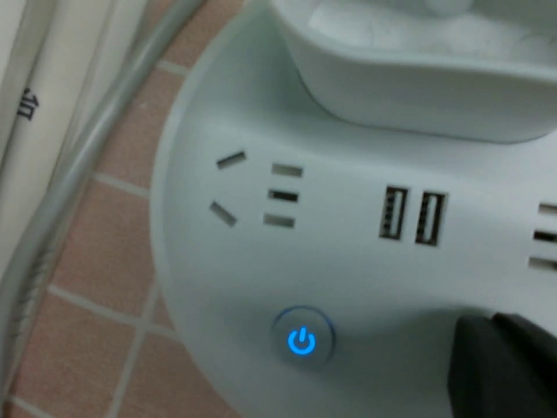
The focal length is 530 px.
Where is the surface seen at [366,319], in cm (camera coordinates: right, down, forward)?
(2.0, 2.5, 11.9)

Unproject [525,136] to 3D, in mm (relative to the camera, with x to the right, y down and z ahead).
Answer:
(50, -15, 105)

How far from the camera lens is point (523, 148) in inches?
4.41

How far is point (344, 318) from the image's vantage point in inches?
4.70

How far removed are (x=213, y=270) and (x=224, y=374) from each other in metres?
0.03

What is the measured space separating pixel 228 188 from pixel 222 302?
27 mm

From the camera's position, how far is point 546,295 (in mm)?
112

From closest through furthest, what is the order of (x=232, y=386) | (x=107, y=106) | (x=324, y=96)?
(x=324, y=96) → (x=232, y=386) → (x=107, y=106)

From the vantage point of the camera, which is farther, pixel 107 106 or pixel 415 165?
pixel 107 106

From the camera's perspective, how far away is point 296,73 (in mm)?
118

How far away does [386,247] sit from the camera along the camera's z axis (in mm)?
117

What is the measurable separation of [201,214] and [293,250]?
24mm

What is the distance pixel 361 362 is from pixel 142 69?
10.0 centimetres

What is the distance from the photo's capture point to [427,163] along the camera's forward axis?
11.5 cm

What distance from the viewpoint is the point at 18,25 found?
0.14 m

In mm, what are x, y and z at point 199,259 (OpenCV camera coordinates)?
(-19, 12, 126)

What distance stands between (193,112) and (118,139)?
0.04m

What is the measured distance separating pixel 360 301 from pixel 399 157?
3.4 cm

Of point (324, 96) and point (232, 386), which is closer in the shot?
point (324, 96)

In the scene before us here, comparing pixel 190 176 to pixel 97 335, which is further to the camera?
pixel 97 335

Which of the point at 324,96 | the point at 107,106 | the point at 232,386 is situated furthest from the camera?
the point at 107,106

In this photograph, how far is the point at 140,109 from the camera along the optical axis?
0.16 m

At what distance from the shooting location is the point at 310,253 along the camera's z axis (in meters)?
0.12
